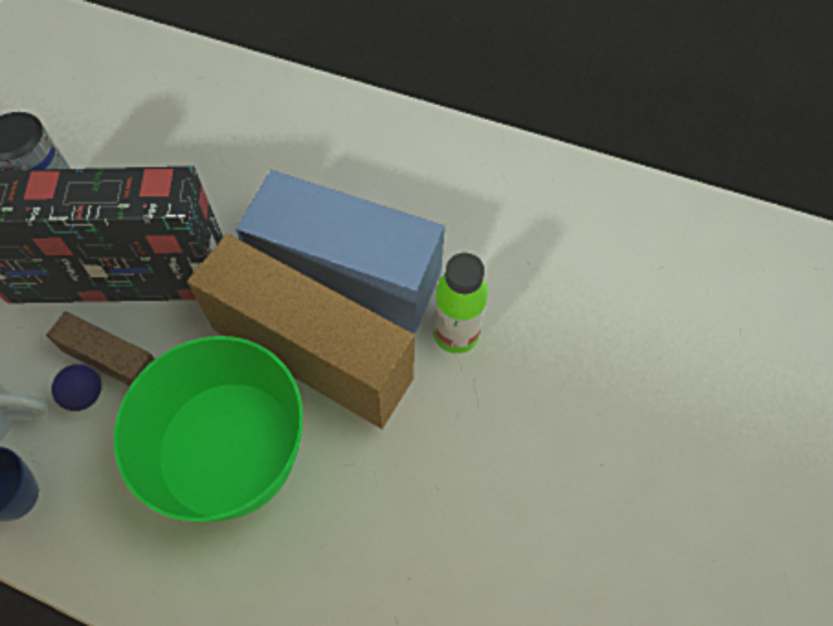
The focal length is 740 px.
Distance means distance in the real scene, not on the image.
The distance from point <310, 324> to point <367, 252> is 3 inches.
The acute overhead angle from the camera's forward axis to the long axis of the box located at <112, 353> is 66°.
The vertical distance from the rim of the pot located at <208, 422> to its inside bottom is 3 inches.
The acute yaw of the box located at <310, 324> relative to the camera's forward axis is 61°.
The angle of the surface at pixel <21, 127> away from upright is 90°.
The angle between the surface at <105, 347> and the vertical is 90°.
